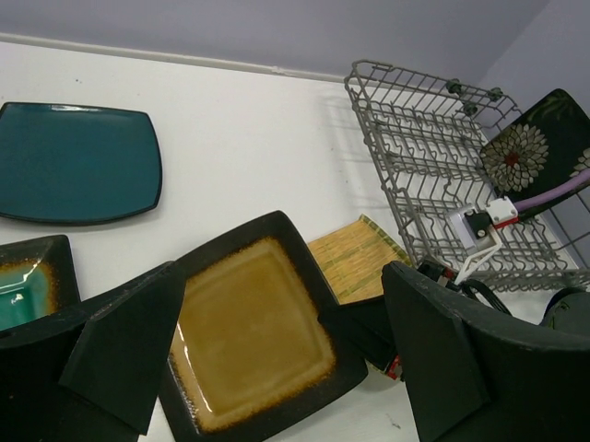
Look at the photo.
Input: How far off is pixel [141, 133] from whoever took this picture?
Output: 48.6cm
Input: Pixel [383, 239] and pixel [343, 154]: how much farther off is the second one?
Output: 11.7cm
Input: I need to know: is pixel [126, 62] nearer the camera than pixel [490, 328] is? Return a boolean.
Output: False
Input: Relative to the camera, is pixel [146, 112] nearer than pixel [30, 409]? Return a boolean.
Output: False
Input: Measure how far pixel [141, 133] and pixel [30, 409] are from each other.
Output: 47.8cm
